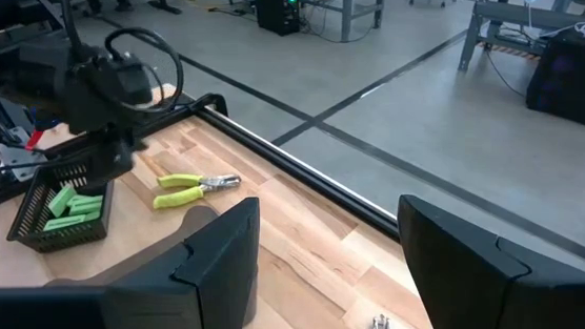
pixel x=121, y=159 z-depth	38.8 centimetres
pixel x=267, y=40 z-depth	337.9 centimetres
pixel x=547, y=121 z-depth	214.1 centimetres
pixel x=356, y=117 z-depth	225.5 centimetres
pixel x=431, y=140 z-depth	203.8 centimetres
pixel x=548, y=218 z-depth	153.7 centimetres
